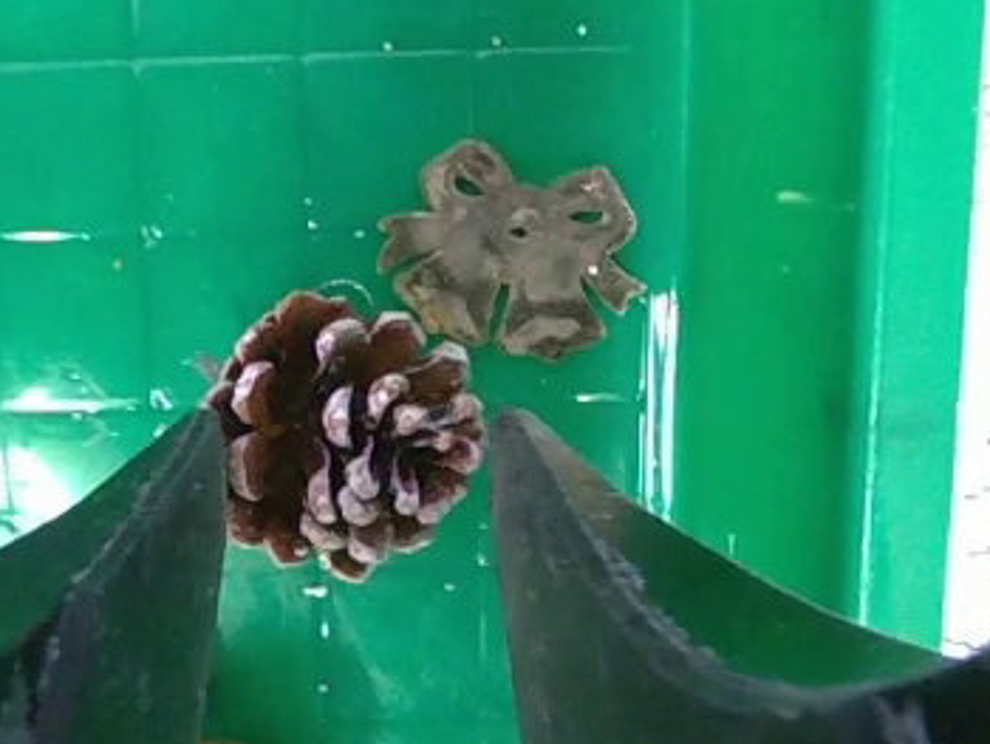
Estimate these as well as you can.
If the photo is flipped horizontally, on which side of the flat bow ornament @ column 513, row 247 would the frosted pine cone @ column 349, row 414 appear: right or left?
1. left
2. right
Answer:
2
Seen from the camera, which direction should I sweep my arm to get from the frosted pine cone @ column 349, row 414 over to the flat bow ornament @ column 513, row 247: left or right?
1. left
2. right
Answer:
2
